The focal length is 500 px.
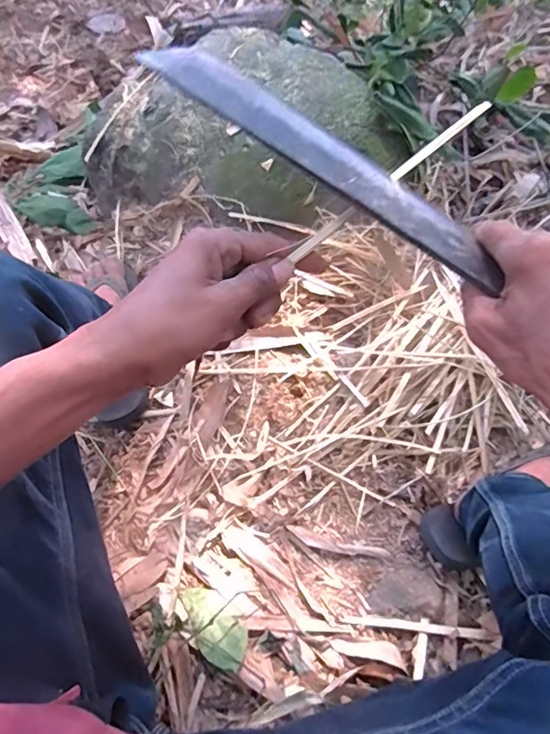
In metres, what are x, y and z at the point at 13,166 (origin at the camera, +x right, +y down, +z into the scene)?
(-0.598, -0.459, 1.149)

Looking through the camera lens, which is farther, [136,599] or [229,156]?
[229,156]

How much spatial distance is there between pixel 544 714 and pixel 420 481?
0.418 meters

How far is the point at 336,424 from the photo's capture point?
0.682 meters

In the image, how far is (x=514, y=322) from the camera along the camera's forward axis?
25.8cm

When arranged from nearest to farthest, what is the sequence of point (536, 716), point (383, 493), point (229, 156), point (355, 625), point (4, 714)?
point (536, 716)
point (4, 714)
point (355, 625)
point (383, 493)
point (229, 156)

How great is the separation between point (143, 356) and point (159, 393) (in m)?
0.482

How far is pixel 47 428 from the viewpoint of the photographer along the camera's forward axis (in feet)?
0.867

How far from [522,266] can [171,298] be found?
0.592 feet

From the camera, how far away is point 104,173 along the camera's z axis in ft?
2.769

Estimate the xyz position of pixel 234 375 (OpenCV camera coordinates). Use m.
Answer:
(-0.059, 0.012, 0.727)

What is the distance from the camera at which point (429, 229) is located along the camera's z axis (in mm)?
290

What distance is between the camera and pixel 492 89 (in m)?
0.853

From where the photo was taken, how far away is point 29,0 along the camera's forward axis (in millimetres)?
1635

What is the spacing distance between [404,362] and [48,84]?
1363 mm

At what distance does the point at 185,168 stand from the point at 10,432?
64.7 centimetres

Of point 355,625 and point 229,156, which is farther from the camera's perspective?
point 229,156

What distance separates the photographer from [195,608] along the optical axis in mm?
590

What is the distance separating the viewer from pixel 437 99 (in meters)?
1.005

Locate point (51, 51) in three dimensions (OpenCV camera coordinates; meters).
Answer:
(-0.664, -0.935, 1.490)

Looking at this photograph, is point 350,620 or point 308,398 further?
point 308,398

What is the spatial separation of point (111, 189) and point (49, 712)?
2.524ft

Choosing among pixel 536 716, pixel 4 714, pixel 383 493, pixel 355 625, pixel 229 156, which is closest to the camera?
pixel 536 716
